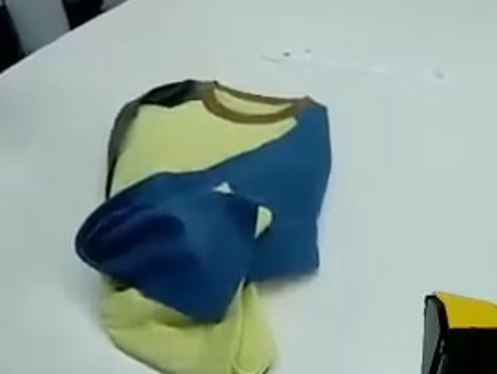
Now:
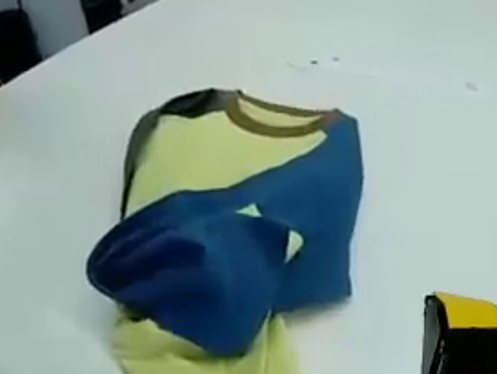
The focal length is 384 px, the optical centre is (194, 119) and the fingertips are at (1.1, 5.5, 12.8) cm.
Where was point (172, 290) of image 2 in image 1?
[153, 263]
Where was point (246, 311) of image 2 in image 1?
[221, 280]
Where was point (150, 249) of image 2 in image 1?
[133, 224]
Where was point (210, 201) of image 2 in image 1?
[187, 182]
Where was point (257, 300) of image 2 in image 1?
[231, 270]
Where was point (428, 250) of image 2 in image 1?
[397, 230]
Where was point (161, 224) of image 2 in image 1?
[142, 202]
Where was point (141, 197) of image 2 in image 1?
[123, 179]
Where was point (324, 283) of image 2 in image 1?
[294, 256]
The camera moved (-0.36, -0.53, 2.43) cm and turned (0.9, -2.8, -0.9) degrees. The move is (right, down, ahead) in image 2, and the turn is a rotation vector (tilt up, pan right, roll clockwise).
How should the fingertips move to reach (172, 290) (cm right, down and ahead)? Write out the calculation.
In image 1: (153, 263)
Lens distortion: too large to triangulate
Depth: about 19.8 cm
Right of the camera: about -1.2 cm
Down from the camera: about 9.5 cm
Offset = (right, down, depth) - fingertips = (-1.2, 9.5, 19.8) - (1.1, 5.5, 12.8) = (-2.3, 4.0, 7.0) cm
Between the fingers? no
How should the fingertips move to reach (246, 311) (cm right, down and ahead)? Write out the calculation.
In image 1: (221, 280)
Lens distortion: too large to triangulate
Depth: about 19.5 cm
Right of the camera: about 2.9 cm
Down from the camera: about 10.7 cm
Offset = (right, down, depth) - fingertips = (2.9, 10.7, 19.5) - (1.1, 5.5, 12.8) = (1.8, 5.2, 6.7) cm
Between the fingers? no
